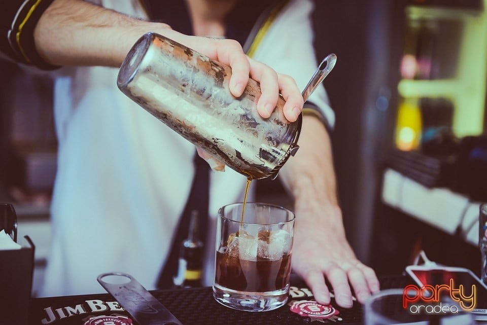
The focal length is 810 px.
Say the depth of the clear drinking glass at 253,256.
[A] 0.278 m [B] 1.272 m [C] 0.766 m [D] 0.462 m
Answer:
C
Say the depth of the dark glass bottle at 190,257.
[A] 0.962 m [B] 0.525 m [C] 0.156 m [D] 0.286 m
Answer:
A
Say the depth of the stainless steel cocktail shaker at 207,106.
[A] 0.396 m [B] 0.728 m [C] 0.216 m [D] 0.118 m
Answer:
B
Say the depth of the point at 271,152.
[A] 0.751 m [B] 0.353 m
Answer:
A
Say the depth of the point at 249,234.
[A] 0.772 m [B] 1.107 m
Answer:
A
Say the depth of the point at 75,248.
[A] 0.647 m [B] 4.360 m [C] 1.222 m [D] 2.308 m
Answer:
C
